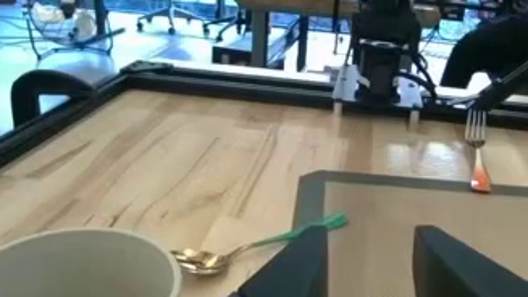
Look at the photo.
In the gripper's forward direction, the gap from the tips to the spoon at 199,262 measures 24.7 cm.
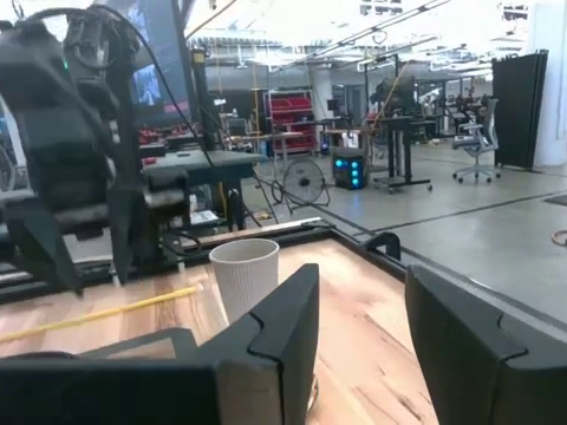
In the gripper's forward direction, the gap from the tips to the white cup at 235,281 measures 27.8 cm.
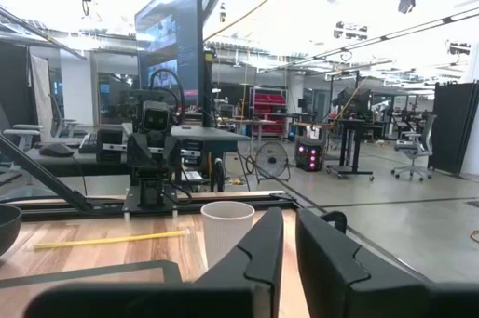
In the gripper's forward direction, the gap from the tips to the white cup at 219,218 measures 27.9 cm.
